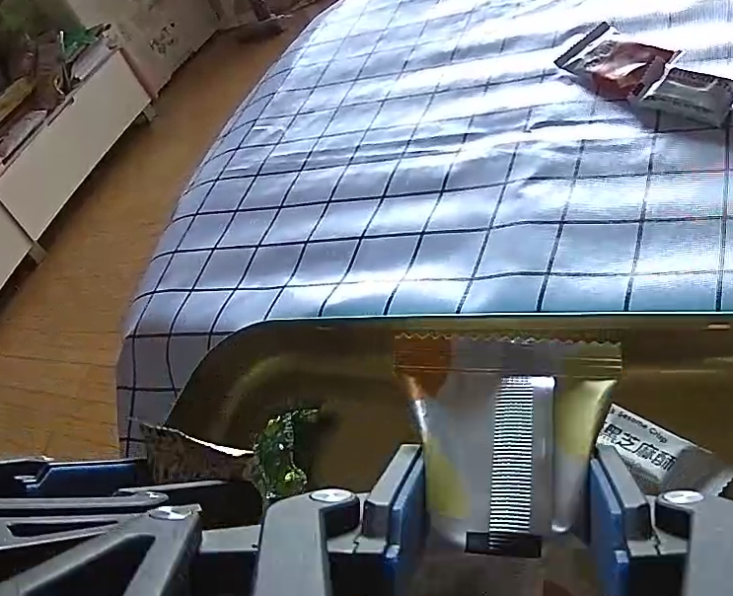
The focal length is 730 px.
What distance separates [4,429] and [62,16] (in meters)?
1.552

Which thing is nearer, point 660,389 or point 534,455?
point 534,455

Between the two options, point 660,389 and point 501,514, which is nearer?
point 501,514

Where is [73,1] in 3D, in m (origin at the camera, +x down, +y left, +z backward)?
(-1.072, 1.131, -2.430)

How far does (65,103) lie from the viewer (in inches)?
89.50

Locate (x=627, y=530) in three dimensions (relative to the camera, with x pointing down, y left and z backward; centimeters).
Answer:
(3.3, -3.5, -9.4)

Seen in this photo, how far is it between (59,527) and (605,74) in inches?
15.56

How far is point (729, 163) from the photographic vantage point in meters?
0.336

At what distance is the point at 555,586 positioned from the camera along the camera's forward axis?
0.118 meters

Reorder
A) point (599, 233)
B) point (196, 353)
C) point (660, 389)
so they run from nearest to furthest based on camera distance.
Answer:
point (660, 389) < point (599, 233) < point (196, 353)

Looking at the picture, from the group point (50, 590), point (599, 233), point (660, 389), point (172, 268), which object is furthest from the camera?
point (172, 268)

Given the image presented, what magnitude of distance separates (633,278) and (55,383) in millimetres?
1669

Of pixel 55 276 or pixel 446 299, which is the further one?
pixel 55 276

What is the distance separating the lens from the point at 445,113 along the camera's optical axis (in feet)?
1.579

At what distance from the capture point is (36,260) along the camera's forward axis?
220.4 centimetres

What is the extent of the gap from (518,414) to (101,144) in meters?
2.532

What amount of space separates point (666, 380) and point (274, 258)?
0.264 metres

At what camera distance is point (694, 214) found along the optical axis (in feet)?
1.067

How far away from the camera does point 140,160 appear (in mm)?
2403

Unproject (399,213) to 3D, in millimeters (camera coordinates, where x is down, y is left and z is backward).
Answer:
(-49, -19, -430)

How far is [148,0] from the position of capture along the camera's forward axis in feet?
8.887

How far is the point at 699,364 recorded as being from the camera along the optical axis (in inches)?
10.48

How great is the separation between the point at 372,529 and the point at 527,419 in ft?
0.148
